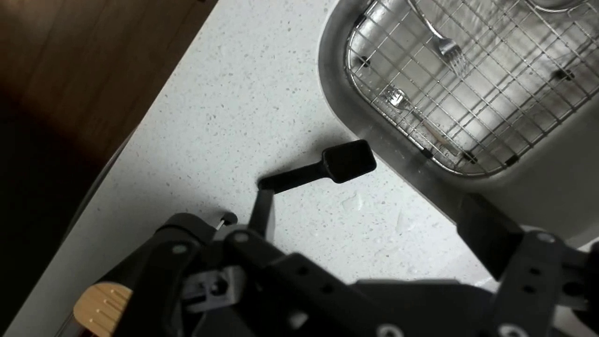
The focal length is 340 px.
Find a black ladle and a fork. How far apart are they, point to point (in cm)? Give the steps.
Black ladle: pixel (348, 162), depth: about 38.6 cm
Fork: pixel (450, 50), depth: about 55.9 cm
Gap across the image: about 26.5 cm
Depth gap = 55.9 - 38.6 = 17.3 cm
Distance = sqrt(gap across the image^2 + depth gap^2) = sqrt(26.5^2 + 17.3^2) = 31.6 cm
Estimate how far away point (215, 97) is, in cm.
40.9
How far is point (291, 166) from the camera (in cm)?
42.5
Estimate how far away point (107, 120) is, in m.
1.52
